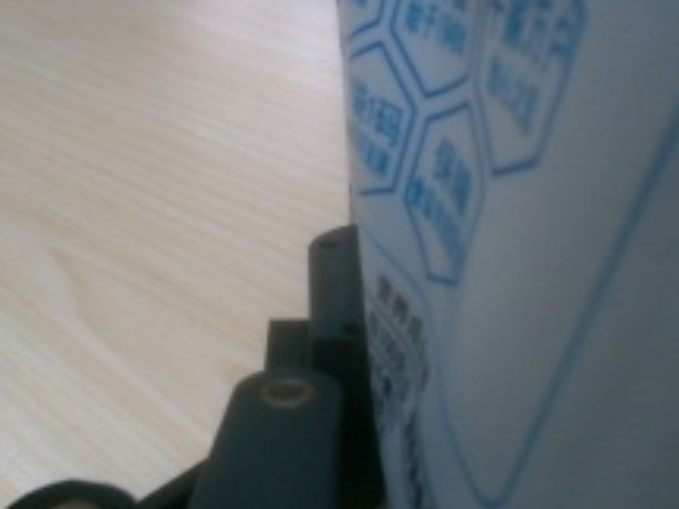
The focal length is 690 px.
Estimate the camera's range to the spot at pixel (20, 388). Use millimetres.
About 200 mm.
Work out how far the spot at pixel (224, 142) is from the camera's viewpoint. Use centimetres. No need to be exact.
About 33 cm.
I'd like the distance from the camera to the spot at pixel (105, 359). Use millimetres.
About 213 mm.
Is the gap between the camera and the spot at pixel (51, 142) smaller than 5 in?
No.
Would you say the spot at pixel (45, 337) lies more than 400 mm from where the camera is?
No.
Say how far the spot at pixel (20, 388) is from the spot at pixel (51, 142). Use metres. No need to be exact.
About 0.15 m.
